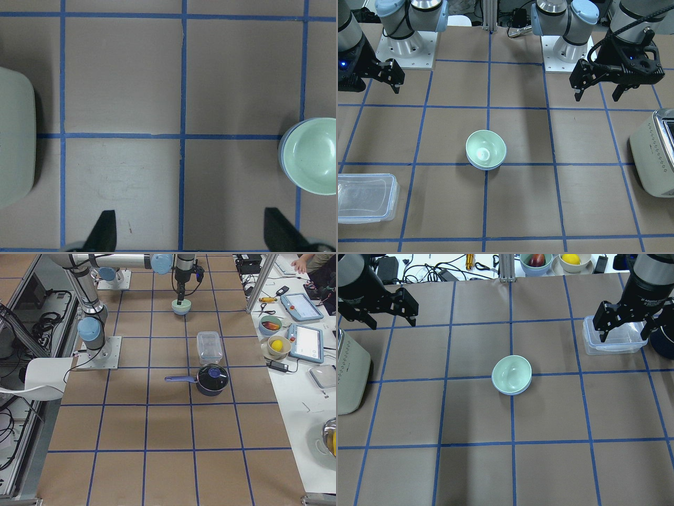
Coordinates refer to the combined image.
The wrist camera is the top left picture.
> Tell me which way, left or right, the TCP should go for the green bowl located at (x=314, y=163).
Right
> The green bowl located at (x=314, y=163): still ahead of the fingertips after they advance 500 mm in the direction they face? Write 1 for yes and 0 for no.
0
